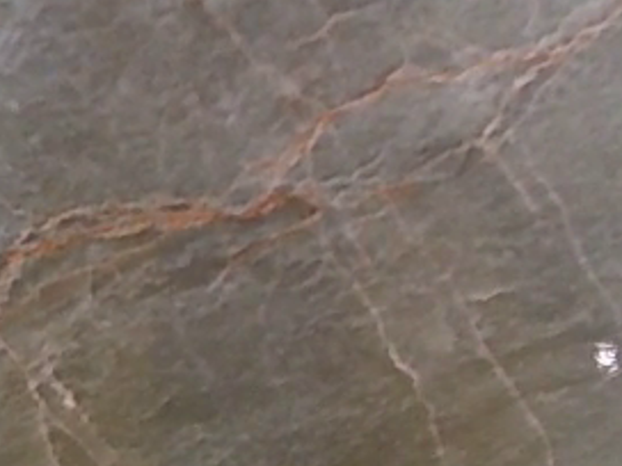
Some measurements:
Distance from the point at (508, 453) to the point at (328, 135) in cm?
3.7
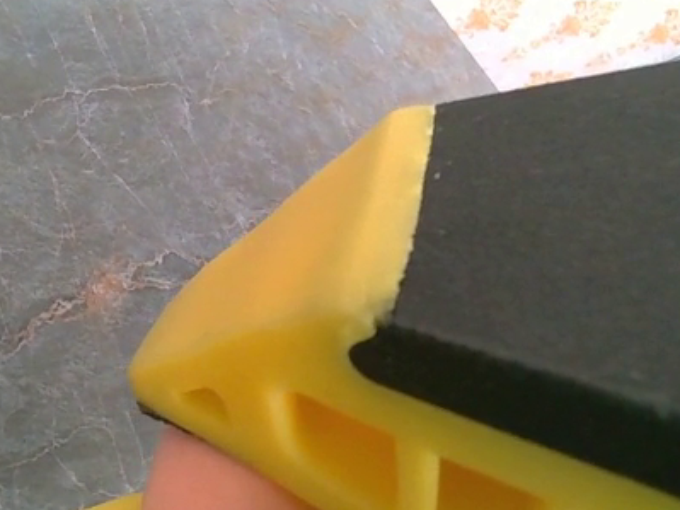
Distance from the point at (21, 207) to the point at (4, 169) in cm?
1.0
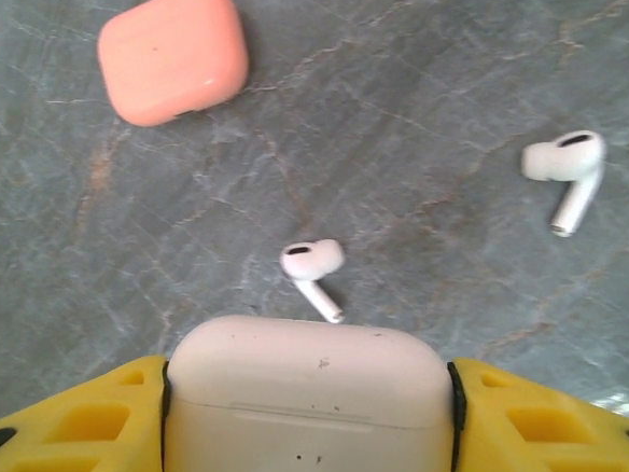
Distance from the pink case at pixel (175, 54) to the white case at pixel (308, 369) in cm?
13.1
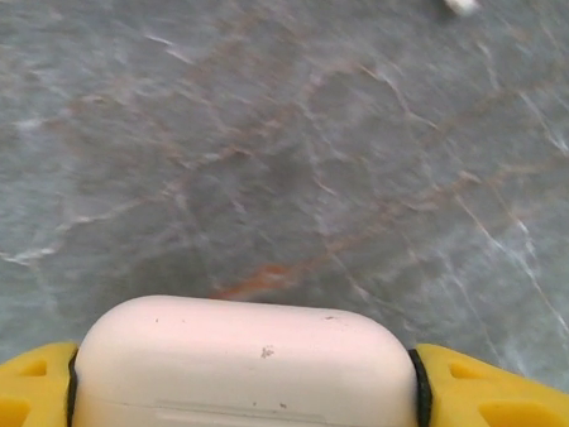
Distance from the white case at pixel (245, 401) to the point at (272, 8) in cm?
8.9
